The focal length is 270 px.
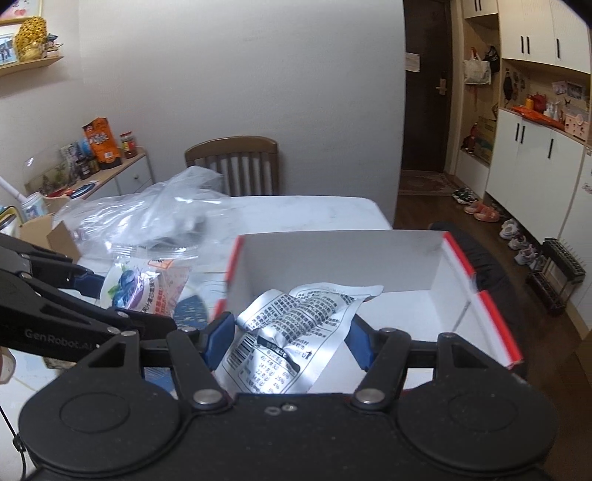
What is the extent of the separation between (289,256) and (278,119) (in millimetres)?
995

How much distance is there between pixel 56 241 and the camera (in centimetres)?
44.0

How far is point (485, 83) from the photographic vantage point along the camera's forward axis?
1.809 meters

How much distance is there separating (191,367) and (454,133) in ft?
10.538

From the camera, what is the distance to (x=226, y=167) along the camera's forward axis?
1.287m

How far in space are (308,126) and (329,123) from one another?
10.1 centimetres

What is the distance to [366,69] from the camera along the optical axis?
3.235ft

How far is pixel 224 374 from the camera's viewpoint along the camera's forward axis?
13.0cm

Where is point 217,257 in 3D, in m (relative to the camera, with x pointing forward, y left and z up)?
(0.495, 0.133, -0.008)

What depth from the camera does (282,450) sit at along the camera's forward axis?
0.040 metres

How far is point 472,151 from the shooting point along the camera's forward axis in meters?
2.171

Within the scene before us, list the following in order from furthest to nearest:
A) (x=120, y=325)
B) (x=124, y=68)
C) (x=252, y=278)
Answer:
1. (x=124, y=68)
2. (x=252, y=278)
3. (x=120, y=325)

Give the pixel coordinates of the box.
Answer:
[333, 255]

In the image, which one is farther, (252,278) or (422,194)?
(422,194)

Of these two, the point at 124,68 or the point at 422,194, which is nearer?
the point at 124,68

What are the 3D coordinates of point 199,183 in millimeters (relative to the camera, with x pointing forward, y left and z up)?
(436, 152, 116)

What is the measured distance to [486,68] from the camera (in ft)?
5.610

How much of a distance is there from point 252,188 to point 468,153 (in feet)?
7.538
